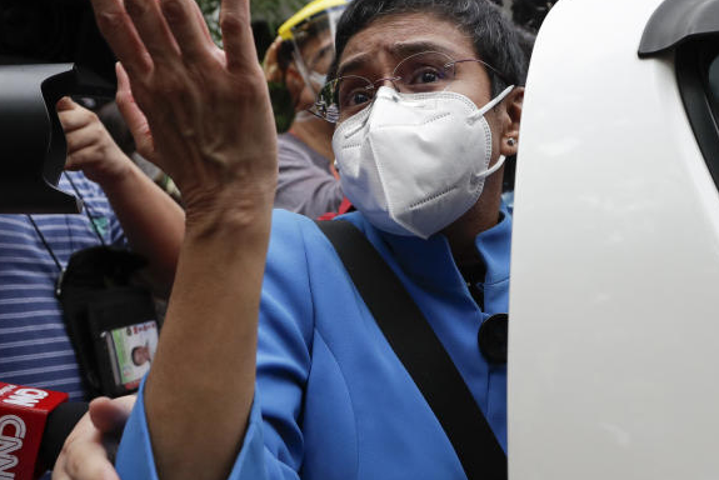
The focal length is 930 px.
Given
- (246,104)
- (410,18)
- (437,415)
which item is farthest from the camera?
(410,18)

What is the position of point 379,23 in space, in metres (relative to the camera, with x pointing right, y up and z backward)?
(0.03, 0.36, -1.53)

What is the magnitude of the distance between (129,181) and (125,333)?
325 mm

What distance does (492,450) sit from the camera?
1.18m

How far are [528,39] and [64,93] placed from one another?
45.1 inches

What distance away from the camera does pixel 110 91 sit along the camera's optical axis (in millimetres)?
1813

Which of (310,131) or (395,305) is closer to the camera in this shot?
(395,305)

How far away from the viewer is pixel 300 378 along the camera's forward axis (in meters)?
1.17

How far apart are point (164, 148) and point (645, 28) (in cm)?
57

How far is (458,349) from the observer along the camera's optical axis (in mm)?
1282

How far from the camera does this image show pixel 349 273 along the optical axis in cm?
129

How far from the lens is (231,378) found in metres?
0.94

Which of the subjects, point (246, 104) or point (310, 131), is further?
point (310, 131)

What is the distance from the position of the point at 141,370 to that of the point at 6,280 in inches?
12.8

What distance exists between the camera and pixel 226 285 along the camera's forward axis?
3.06 feet

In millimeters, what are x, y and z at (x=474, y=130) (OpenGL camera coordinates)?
(180, 171, -1441)

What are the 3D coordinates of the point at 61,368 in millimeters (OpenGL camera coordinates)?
(-601, -259, -1919)

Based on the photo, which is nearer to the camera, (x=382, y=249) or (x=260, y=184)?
(x=260, y=184)

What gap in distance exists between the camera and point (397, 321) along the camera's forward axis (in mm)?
1245

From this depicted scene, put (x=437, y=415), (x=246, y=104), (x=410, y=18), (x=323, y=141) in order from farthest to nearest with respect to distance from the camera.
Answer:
(x=323, y=141) > (x=410, y=18) > (x=437, y=415) > (x=246, y=104)

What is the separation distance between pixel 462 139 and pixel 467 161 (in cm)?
4

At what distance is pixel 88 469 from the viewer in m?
0.97

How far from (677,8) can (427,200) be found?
1.50 ft
